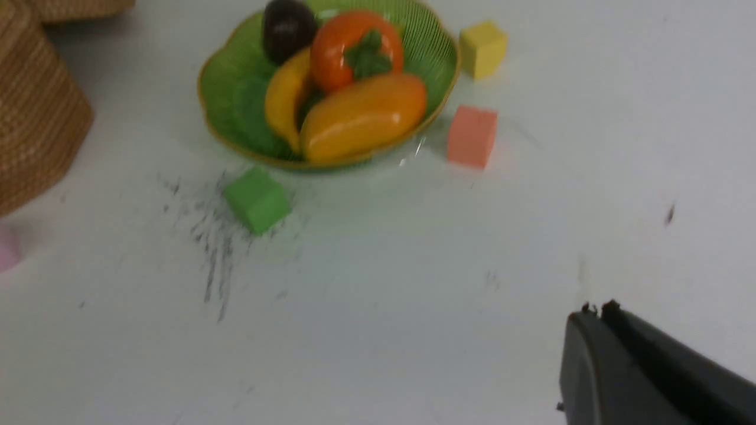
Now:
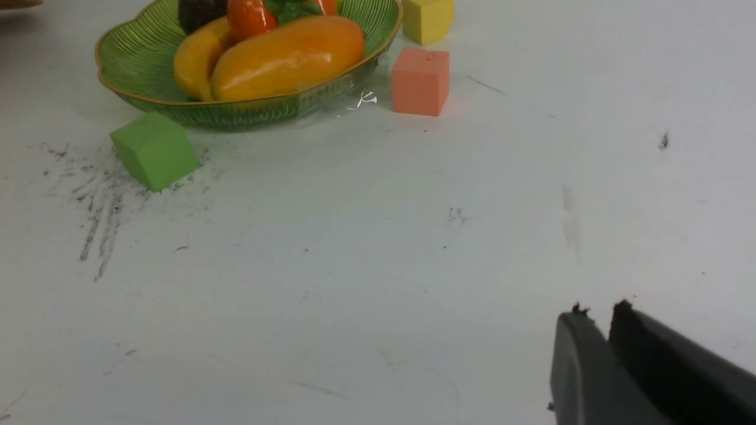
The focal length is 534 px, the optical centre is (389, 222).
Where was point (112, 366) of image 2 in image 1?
[244, 392]
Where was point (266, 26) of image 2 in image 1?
[344, 81]
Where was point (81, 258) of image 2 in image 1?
[205, 300]
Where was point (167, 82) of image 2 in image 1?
[254, 116]
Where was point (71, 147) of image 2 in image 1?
[182, 181]
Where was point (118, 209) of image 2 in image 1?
[229, 252]
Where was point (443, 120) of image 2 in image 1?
[488, 172]
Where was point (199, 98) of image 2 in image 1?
[288, 146]
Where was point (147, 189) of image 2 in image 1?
[250, 232]
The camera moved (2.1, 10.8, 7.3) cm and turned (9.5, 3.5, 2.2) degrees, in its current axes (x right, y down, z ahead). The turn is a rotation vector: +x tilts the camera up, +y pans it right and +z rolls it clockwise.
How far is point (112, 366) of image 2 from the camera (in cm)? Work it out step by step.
In image 1: (244, 392)
Lens distortion: small
Without the rotation = (244, 392) rotated by (-9.5, -3.5, -2.2) degrees = (205, 507)
Shift in y = 507 − 366 = 141 px
Pixels from centre = 507 − 222 = 285 px
Depth = (focal length × move down − pixels from centre × move ahead) / shift = (534 × 10.8 − 285 × 7.3) / 141 = (5767.2 − 2080.5) / 141 = 3686.7 / 141 = 26.1 cm
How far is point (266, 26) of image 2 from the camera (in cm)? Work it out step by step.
In image 1: (344, 81)
Lens distortion: small
Without the rotation = (344, 81) rotated by (-9.5, -3.5, -2.2) degrees = (309, 174)
Shift in y = 174 − 26 = 148 px
Pixels from centre = 174 − 222 = -48 px
Depth = (focal length × move down − pixels from centre × move ahead) / shift = (534 × 10.8 − (-48) × 7.3) / 148 = (5767.2 − (-350.4)) / 148 = 6117.6 / 148 = 41.3 cm
